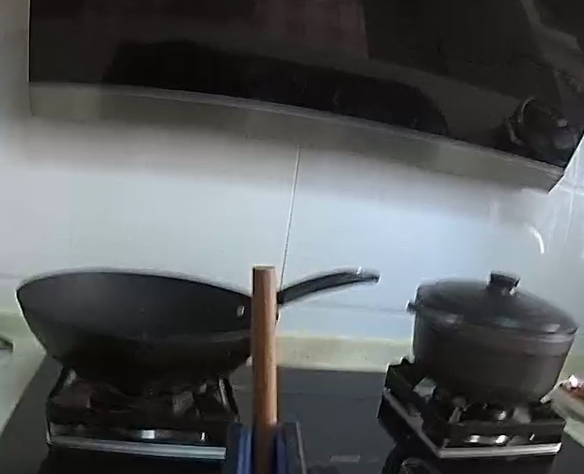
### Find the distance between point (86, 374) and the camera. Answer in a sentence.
The range from the camera to point (86, 374) is 21.8 in.

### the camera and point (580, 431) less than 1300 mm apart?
Yes

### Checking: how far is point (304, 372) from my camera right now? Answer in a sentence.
From the viewpoint of this photo, point (304, 372) is 34.5 in away.

